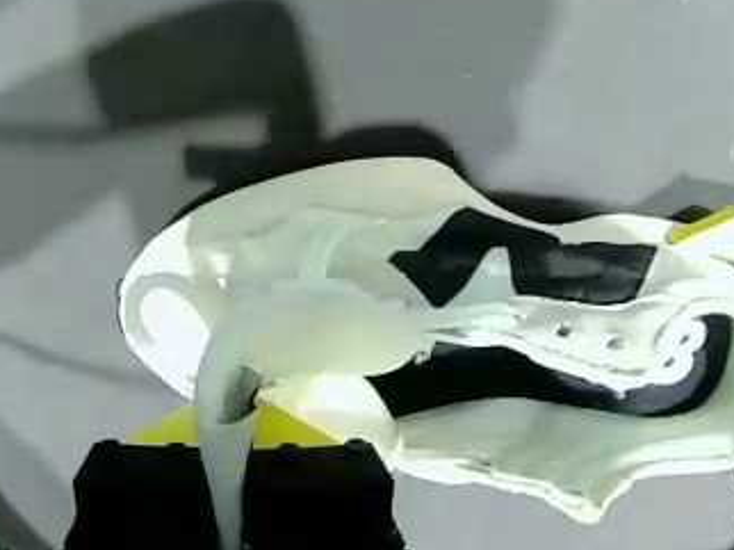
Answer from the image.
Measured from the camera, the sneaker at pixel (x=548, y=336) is 14.4 centimetres away.
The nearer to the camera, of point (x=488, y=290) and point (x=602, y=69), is point (x=488, y=290).
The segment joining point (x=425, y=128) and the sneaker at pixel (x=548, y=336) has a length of 10.7 centimetres.
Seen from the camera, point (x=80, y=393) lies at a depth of 24.6 centimetres.
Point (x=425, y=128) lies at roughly 20.5 centimetres from the camera.
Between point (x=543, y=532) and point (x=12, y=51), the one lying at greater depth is point (x=543, y=532).
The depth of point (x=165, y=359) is 17.7 centimetres.
